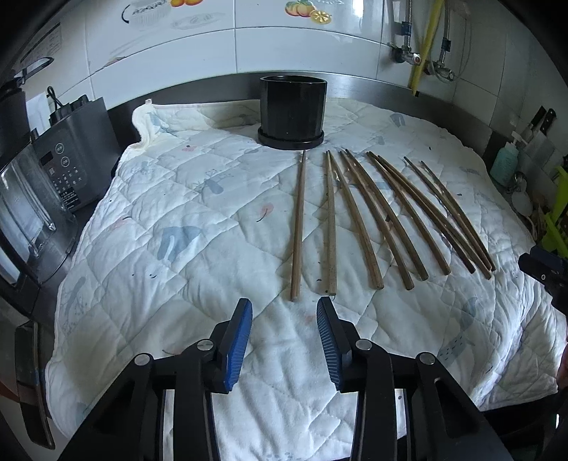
Which object, the surface at (105, 272) or the surface at (209, 148), has more distance to the camera?
Answer: the surface at (209, 148)
Find a black round holder. Give the pixel, then the depth in meters.
Answer: (292, 111), 0.270m
Which is the more distant of the surface at (297, 165) and the surface at (449, 335)?
Answer: the surface at (297, 165)
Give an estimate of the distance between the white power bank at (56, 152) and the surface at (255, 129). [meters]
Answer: not found
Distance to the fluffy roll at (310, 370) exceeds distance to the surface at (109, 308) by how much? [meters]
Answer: not visible
